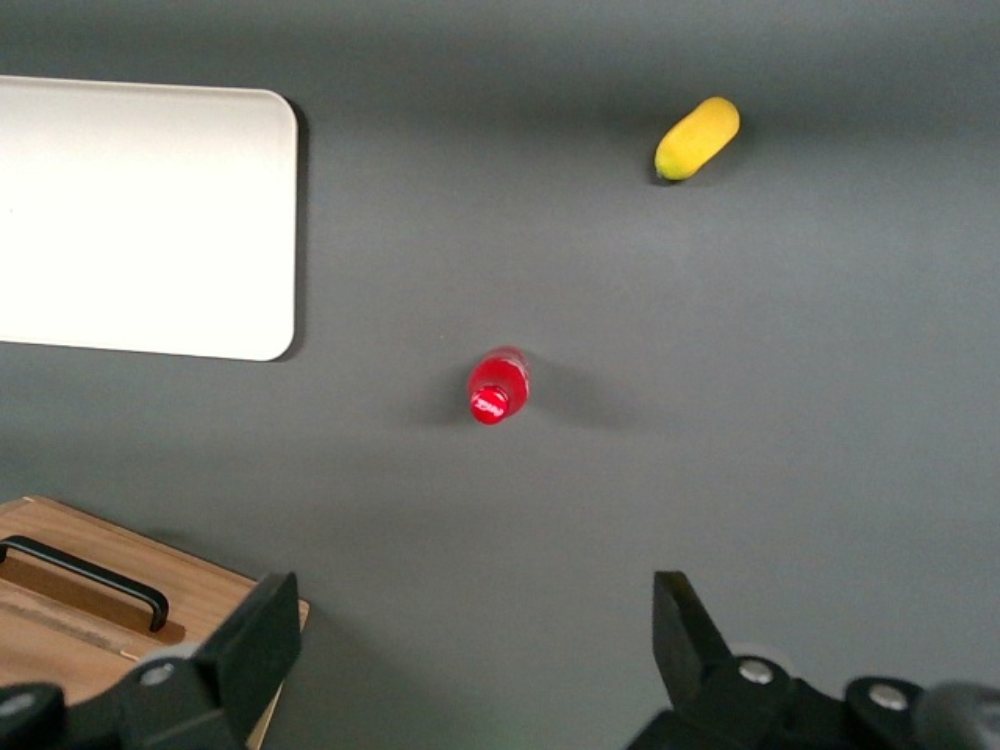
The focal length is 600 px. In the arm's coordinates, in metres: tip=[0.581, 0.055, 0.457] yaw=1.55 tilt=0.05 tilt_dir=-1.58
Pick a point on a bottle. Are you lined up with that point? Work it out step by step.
Bottle: at (497, 382)
Going straight down, the gripper lands at: (518, 386)
Error right in the image ≈ -0.015 m
Error up in the image ≈ 0.008 m
Image right, in the arm's axes = (cos(yaw), sin(yaw)) = (cos(1.55), sin(1.55)) = (0.021, 1.000)
Image up, in the arm's axes = (-sin(yaw), cos(yaw)) = (-1.000, 0.021)
Move = error right · image right + error up · image up = -0.015 · (0.021, 1.000) + 0.008 · (-1.000, 0.021) = (-0.008, -0.015) m
New position = tip + move = (0.581, 0.055) + (-0.008, -0.015) = (0.573, 0.040) m
Distance to move = √((-0.008)² + (-0.015)²) = 0.017 m
Lined up (within 0.02 m)? 0.017 < 0.02, so yes
